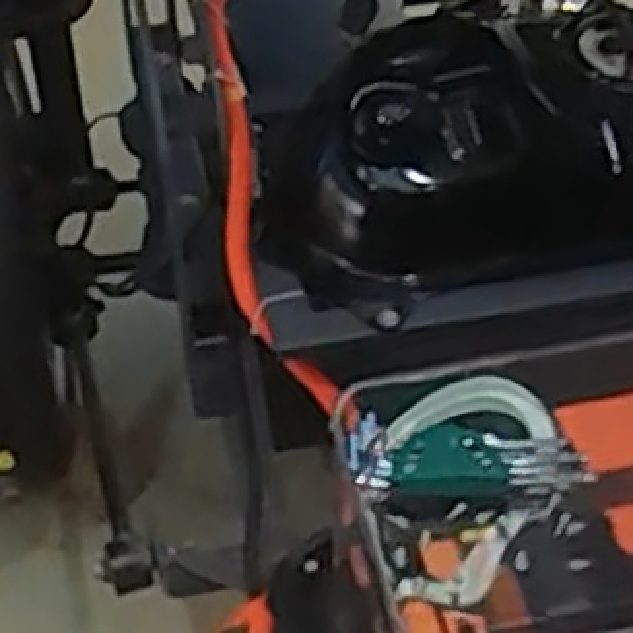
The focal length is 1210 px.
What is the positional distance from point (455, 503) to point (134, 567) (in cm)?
43.9

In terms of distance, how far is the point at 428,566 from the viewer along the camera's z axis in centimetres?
85.7

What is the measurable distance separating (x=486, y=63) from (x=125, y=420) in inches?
28.51

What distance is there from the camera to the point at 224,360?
124.0 cm

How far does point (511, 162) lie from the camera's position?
108.1 cm

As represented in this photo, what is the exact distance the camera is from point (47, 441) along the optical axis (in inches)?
51.68

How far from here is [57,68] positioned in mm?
1324

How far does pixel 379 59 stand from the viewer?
1220 millimetres

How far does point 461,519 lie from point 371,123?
1.308ft

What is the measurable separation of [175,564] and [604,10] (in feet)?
2.27

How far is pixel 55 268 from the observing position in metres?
1.53

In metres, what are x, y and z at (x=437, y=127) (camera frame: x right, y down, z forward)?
(0.109, -0.171, 1.084)

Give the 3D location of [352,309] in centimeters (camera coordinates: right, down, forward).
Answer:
(3.2, -0.8, 110.7)

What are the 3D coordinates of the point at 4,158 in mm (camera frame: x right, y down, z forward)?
(-353, -178, 1341)

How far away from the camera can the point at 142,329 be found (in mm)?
1603

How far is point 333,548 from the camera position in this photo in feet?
3.63
